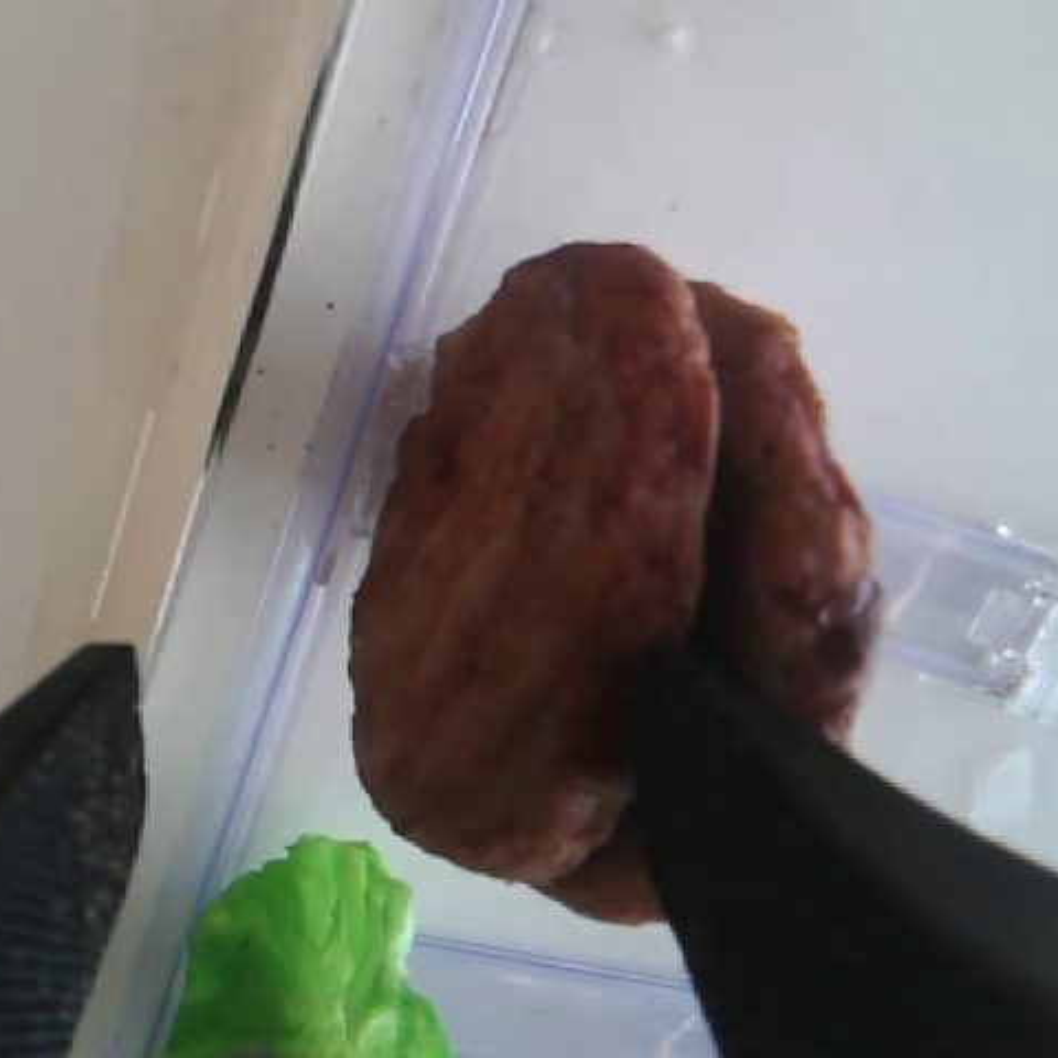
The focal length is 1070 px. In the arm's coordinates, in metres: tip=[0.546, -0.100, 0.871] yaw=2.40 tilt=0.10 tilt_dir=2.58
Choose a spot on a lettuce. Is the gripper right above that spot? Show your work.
Lettuce: pixel (298, 953)
Spot straight below the gripper: (385, 674)
Gap right in the picture ≈ -0.011 m
Gap up in the picture ≈ -0.098 m
Picture right, in the arm's axes = (cos(yaw), sin(yaw)) = (cos(2.40), sin(2.40)) = (-0.737, 0.675)
Picture up, in the arm's axes = (-sin(yaw), cos(yaw)) = (-0.675, -0.737)
Move = gap right × picture right + gap up × picture up = -0.011 × (-0.737, 0.675) + (-0.098) × (-0.675, -0.737) = (0.074, 0.065) m
New position = tip + move = (0.546, -0.100) + (0.074, 0.065) = (0.620, -0.035) m
Distance to move = √(0.074² + 0.065²) = 0.098 m
Lined up (within 0.02 m)? 0.098 ≥ 0.02, so no
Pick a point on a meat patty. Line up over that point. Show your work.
Meat patty: pixel (538, 534)
Spot straight below the gripper: (385, 674)
Gap right in the picture ≈ 0.017 m
Gap up in the picture ≈ 0.020 m
Picture right, in the arm's axes = (cos(yaw), sin(yaw)) = (cos(2.40), sin(2.40)) = (-0.737, 0.675)
Picture up, in the arm's axes = (-sin(yaw), cos(yaw)) = (-0.675, -0.737)
Move = gap right × picture right + gap up × picture up = 0.017 × (-0.737, 0.675) + 0.020 × (-0.675, -0.737) = (-0.026, -0.003) m
New position = tip + move = (0.546, -0.100) + (-0.026, -0.003) = (0.520, -0.103) m
Distance to move = √((-0.026)² + (-0.003)²) = 0.026 m
Lined up before the move (within 0.02 m)? 0.026 ≥ 0.02, so no
